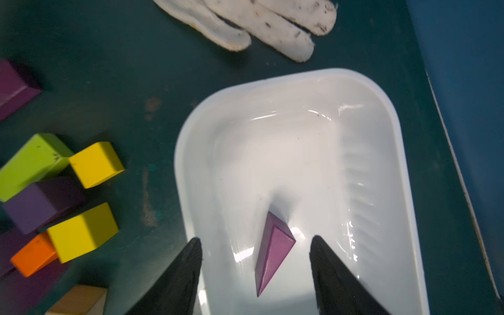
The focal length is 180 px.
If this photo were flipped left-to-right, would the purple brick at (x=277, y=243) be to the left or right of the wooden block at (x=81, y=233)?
Left.
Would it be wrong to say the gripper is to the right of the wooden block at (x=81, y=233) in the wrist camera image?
No.
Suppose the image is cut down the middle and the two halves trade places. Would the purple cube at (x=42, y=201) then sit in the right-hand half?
Yes.
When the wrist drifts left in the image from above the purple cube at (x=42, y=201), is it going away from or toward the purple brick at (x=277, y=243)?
Away from.
